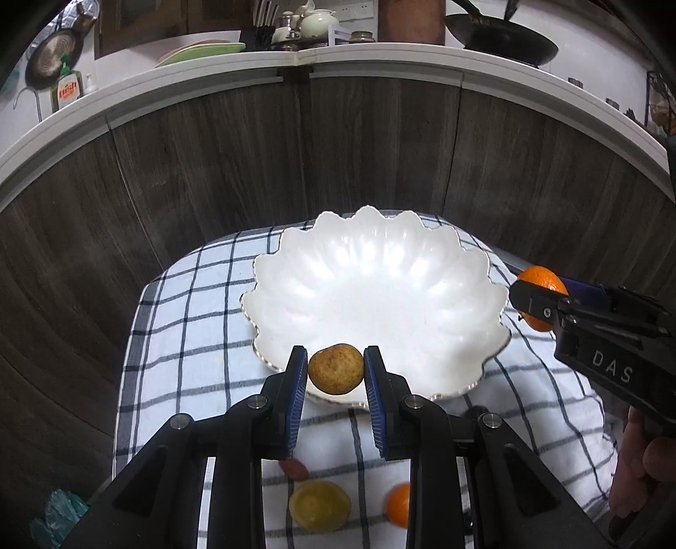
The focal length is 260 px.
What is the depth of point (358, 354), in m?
0.117
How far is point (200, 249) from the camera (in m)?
0.419
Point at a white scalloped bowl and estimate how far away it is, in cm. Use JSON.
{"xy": [397, 284], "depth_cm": 33.9}
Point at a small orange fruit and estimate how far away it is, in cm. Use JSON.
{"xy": [538, 275], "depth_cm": 13.0}
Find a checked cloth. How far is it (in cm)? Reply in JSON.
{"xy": [191, 359], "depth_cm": 26.6}
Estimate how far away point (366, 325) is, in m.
0.295
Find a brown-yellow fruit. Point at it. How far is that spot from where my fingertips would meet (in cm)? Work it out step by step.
Where the fingertips would meet: pixel (334, 355), depth ≈ 13.1 cm
Brown-yellow fruit: pixel (336, 366), depth ≈ 11.3 cm
Forward = object depth - fingertip depth = 11.3 - 13.1 = -1.8 cm
Right of the fingertips ≈ 0.1 cm
Down from the fingertips ≈ 0.1 cm
Straight-line distance = sqrt(forward^2 + right^2 + down^2) = sqrt((-1.8)^2 + 0.1^2 + 0.1^2) = 1.8 cm
